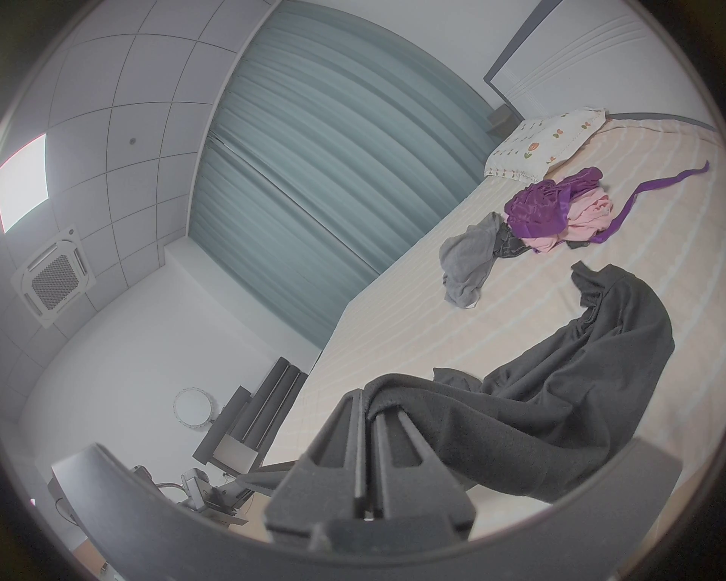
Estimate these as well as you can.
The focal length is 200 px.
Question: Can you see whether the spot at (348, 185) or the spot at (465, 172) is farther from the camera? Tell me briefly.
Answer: I'd go with the spot at (348, 185).

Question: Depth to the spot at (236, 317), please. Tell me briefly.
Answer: It's 7.7 feet away.

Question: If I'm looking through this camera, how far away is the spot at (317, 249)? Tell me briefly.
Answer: Maybe 6.4 feet.

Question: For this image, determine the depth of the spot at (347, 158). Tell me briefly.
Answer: The spot at (347, 158) sits about 4.6 feet away.

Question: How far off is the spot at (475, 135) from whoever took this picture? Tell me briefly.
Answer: Roughly 3.6 feet.

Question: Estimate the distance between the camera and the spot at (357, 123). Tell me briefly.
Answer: Looks like 4.1 feet.

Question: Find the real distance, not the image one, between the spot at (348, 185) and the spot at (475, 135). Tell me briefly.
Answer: It comes to 3.6 feet.

